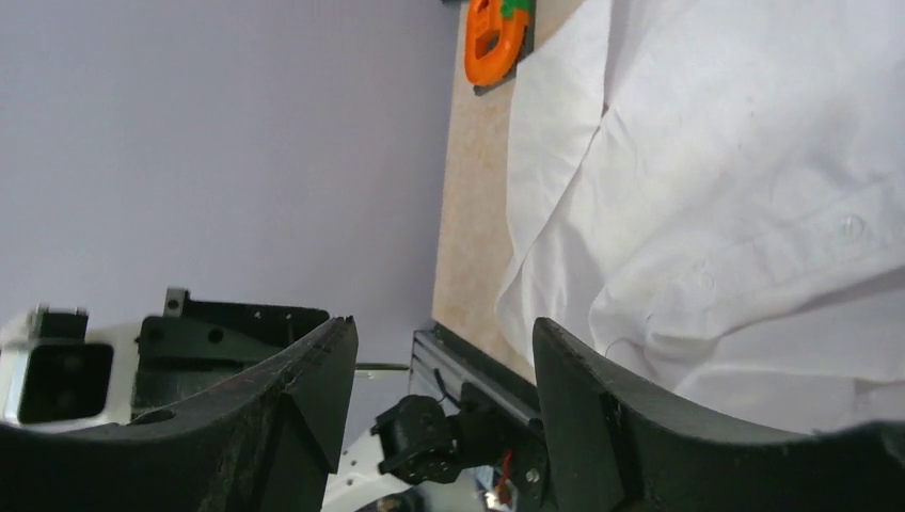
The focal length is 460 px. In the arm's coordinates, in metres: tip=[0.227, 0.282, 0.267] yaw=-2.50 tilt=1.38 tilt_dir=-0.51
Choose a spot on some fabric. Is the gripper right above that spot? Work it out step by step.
Fabric: at (705, 207)
Where the gripper would land: (809, 341)
Offset right in the picture ≈ -0.048 m
Offset up in the picture ≈ 0.091 m
Picture right, in the arm's axes = (cos(yaw), sin(yaw)) = (cos(-2.50), sin(-2.50)) = (-0.801, -0.598)
Picture up, in the arm's axes = (-sin(yaw), cos(yaw)) = (0.598, -0.801)
Move = offset right * picture right + offset up * picture up = -0.048 * (-0.801, -0.598) + 0.091 * (0.598, -0.801) = (0.093, -0.044) m
Target = tip + move = (0.227, 0.282) + (0.093, -0.044) = (0.320, 0.238) m
Distance to move = sqrt(0.093^2 + (-0.044)^2) = 0.103 m
Lined up (within 0.02 m)? 0.103 >= 0.02, so no
